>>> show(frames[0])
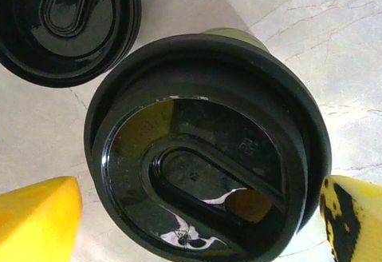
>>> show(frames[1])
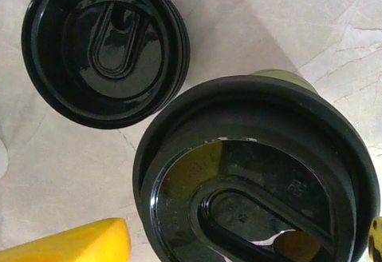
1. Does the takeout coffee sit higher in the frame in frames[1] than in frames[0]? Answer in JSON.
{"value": "no"}
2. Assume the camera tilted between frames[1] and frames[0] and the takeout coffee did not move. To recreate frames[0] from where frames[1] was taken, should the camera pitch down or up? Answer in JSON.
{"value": "down"}
